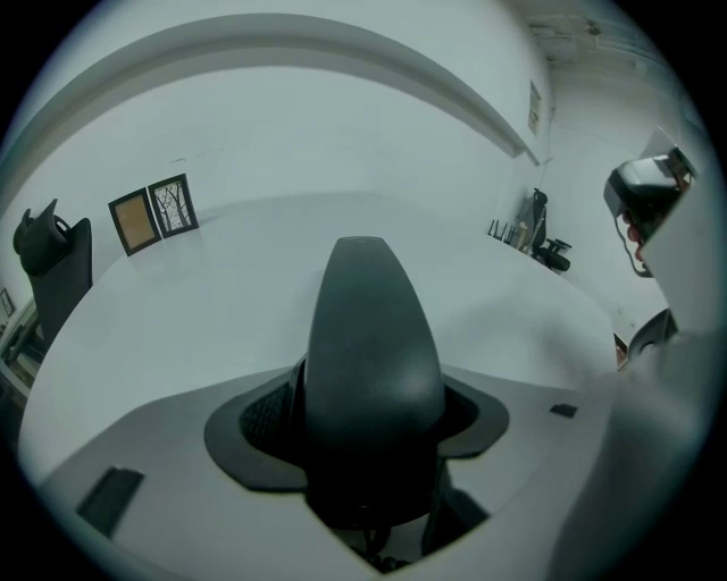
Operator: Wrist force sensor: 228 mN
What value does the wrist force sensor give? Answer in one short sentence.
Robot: The wrist force sensor reads 228 mN.
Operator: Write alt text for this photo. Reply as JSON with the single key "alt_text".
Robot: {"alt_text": "Fisheye view of a dark gripper over a white surface, with two dark-edged frames at the left and assorted objects at the right."}
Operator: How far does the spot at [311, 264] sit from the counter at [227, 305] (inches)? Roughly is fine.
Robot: approximately 4 inches
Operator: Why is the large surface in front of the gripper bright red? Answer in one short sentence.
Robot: The large surface in front of the gripper is white, not bright red.
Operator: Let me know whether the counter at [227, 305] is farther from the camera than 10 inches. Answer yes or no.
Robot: no
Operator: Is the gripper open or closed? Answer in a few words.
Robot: It looks closed.
